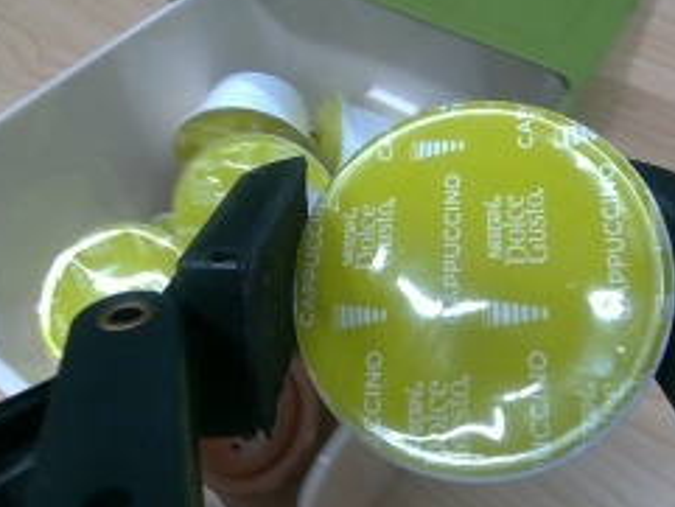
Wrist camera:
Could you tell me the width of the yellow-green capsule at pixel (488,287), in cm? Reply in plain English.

Side to side, the width of the yellow-green capsule at pixel (488,287) is about 5.1 cm.

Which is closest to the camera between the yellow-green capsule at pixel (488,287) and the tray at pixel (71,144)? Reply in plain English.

Comparing how far the yellow-green capsule at pixel (488,287) and the tray at pixel (71,144) are from the camera, the nearer is the yellow-green capsule.

